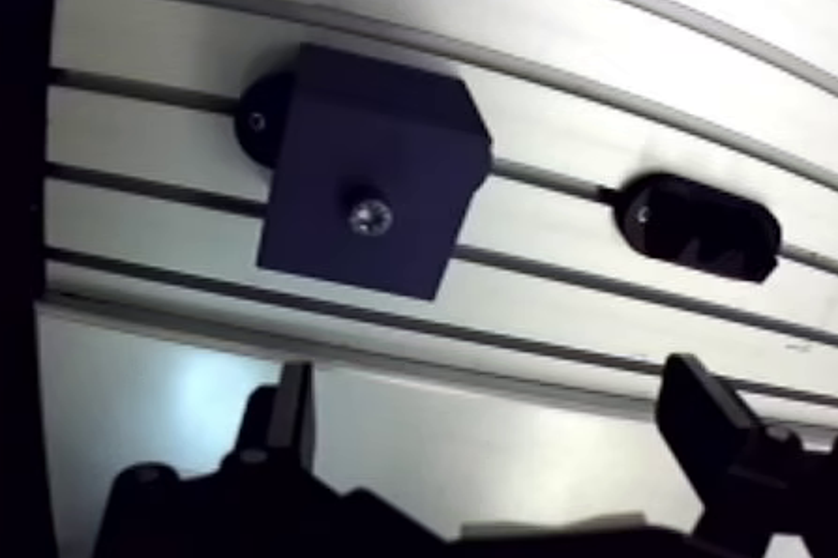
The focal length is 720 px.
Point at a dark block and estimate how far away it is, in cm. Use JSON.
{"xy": [387, 141], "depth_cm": 25.6}
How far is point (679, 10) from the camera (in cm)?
29.6
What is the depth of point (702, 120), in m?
0.328
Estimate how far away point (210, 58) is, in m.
0.304
